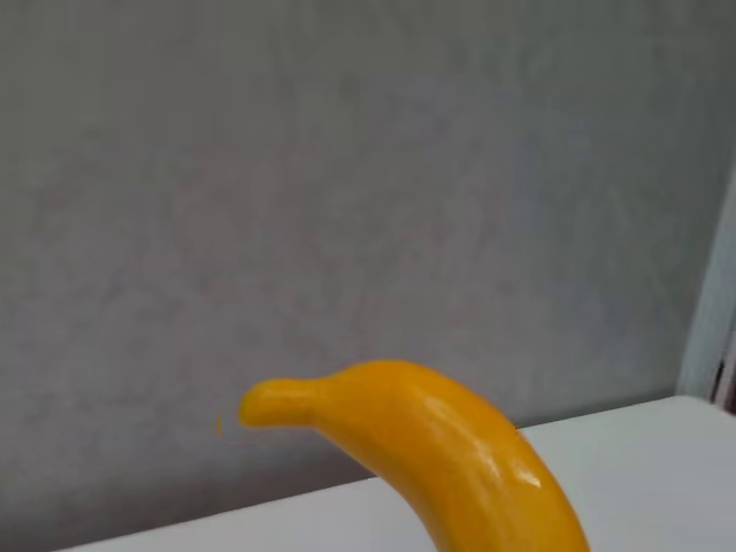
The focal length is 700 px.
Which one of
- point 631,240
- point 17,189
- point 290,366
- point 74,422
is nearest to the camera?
point 17,189

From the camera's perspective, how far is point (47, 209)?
1.553 feet

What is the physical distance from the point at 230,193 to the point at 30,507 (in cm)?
28.4

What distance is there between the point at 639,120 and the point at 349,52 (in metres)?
0.306

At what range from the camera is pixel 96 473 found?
21.74 inches

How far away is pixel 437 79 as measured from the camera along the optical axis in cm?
56.2

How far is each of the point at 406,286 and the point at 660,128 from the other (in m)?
0.297

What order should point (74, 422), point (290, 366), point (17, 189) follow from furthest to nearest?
point (290, 366) > point (74, 422) > point (17, 189)

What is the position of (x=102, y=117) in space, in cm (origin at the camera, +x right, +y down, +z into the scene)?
(-17.1, -10.7, 46.9)

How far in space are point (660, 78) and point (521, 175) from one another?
0.165 m

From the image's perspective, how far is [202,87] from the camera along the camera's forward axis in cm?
48.9

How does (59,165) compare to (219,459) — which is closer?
(59,165)

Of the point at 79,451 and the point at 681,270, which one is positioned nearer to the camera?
the point at 79,451

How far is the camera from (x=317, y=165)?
54.5 centimetres

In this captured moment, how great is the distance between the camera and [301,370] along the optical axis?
602 millimetres

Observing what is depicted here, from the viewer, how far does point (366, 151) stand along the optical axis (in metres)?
0.558

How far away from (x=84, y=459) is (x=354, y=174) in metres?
0.305

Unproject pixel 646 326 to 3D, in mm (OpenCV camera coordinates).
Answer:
(314, 52, 775)

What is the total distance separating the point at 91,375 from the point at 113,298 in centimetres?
6.2

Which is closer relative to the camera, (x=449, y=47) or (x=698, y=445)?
(x=449, y=47)

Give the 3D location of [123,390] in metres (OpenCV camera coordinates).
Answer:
(-0.181, 0.085, 0.538)

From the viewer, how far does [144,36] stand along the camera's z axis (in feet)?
1.518

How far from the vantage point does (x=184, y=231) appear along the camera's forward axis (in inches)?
20.36
